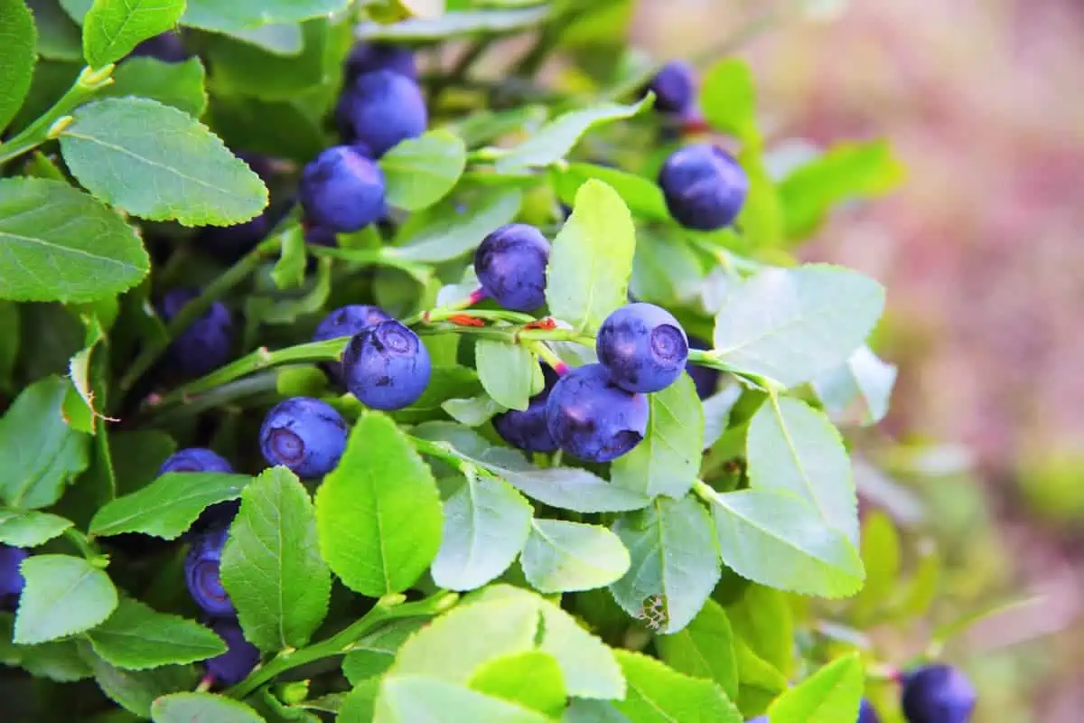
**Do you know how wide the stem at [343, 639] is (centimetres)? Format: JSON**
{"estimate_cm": 0.2}

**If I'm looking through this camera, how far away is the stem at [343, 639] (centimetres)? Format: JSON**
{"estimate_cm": 13.0}

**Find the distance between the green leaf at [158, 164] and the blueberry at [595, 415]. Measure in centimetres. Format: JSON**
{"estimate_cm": 4.0}

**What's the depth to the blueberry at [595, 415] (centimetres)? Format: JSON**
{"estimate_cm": 12.9}

